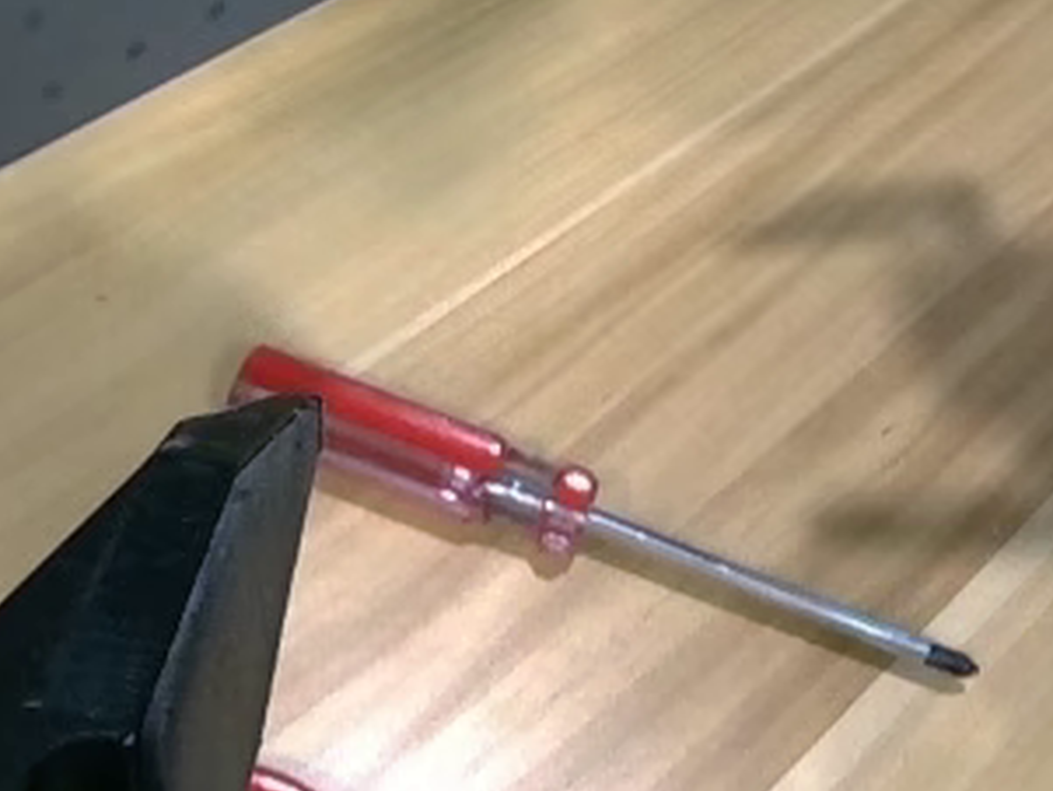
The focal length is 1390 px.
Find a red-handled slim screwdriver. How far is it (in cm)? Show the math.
Location: (463, 467)
Edge pixels: (236, 382), (975, 672)
Span in pixels = √((975 - 236)² + (672 - 382)²) = 794 px
Real span ≈ 17.8 cm
Distance = focal length × real span / span in pixels = 1390 × 17.8 / 794 = 31.2 cm
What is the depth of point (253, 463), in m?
0.106
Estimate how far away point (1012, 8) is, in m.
0.428
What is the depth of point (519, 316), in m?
0.347
